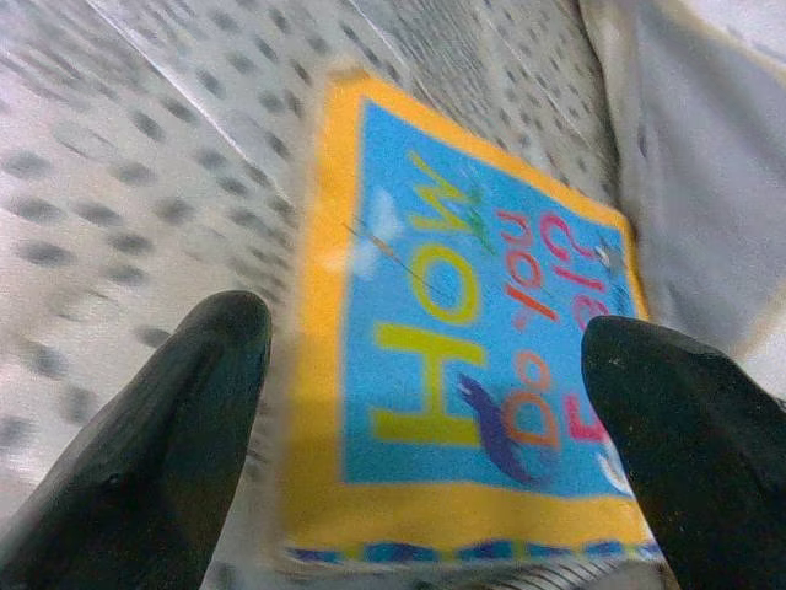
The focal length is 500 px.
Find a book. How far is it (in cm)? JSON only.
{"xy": [479, 370], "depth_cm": 15.6}
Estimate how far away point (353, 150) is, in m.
0.16
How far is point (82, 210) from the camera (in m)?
0.12
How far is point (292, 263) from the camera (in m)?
0.14
